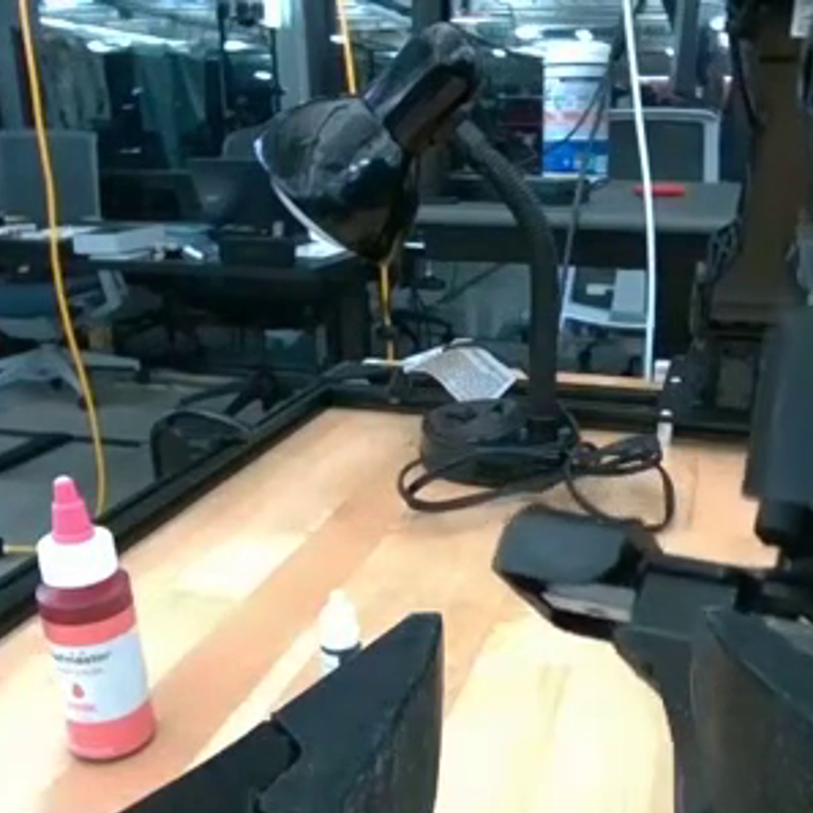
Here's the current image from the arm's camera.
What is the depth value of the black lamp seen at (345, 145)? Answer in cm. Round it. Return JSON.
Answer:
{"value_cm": 61}
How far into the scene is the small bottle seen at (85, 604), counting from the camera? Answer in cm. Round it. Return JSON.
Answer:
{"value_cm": 34}
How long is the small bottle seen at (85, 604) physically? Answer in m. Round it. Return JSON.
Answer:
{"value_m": 0.12}
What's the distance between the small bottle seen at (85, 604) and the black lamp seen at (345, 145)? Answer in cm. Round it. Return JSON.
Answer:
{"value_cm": 40}
